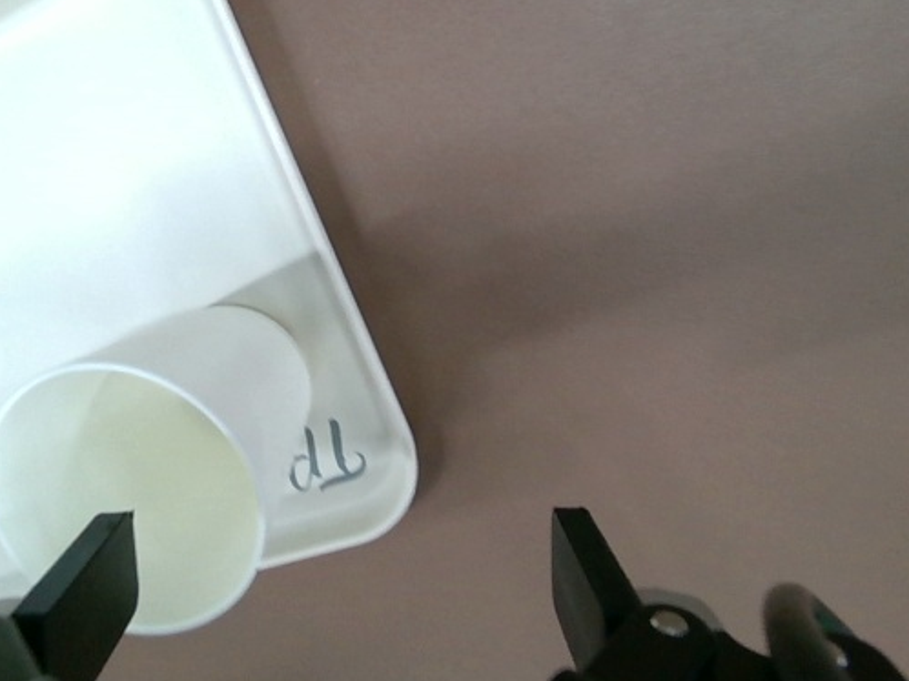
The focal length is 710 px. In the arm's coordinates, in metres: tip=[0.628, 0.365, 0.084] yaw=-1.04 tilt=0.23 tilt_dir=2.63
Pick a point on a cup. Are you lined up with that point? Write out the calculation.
Cup: pixel (206, 372)
Going straight down, the gripper lands at: (404, 382)
Offset right in the image ≈ -0.041 m
Offset up in the image ≈ 0.027 m
Image right, in the arm's axes = (cos(yaw), sin(yaw)) = (cos(-1.04), sin(-1.04)) = (0.506, -0.862)
Image up, in the arm's axes = (-sin(yaw), cos(yaw)) = (0.862, 0.506)
Move = offset right × image right + offset up × image up = -0.041 × (0.506, -0.862) + 0.027 × (0.862, 0.506) = (0.003, 0.049) m
Goal = tip + move = (0.628, 0.365) + (0.003, 0.049) = (0.631, 0.414) m
Length of the move = √(0.003² + 0.049²) = 0.049 m
Lined up (within 0.02 m)? 0.049 ≥ 0.02, so no
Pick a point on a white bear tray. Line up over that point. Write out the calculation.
White bear tray: pixel (55, 172)
Going straight down, the gripper lands at: (404, 382)
Offset right in the image ≈ -0.122 m
Offset up in the image ≈ 0.073 m
Image right, in the arm's axes = (cos(yaw), sin(yaw)) = (cos(-1.04), sin(-1.04)) = (0.506, -0.862)
Image up, in the arm's axes = (-sin(yaw), cos(yaw)) = (0.862, 0.506)
Move = offset right × image right + offset up × image up = -0.122 × (0.506, -0.862) + 0.073 × (0.862, 0.506) = (0.001, 0.142) m
Goal = tip + move = (0.628, 0.365) + (0.001, 0.142) = (0.629, 0.507) m
Length of the move = √(0.001² + 0.142²) = 0.142 m
Lined up before the move (within 0.02 m)? 0.142 ≥ 0.02, so no
